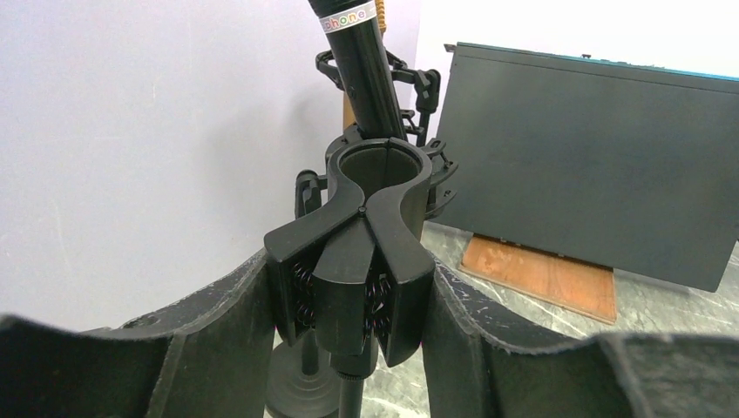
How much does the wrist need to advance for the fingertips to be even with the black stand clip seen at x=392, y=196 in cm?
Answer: 1.6 centimetres
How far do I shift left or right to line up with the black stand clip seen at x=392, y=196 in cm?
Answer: right 1.5 centimetres
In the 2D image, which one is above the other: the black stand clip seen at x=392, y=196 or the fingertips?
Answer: the black stand clip seen at x=392, y=196
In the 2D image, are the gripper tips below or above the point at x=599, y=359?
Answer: above
